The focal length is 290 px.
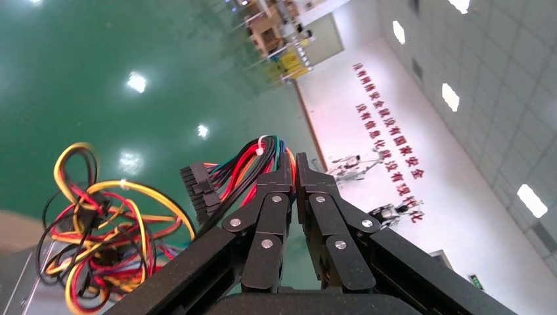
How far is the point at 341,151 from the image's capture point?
554.4 cm

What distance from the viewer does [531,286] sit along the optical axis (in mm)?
4016

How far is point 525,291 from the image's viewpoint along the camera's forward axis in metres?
4.02

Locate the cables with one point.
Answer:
[239, 169]
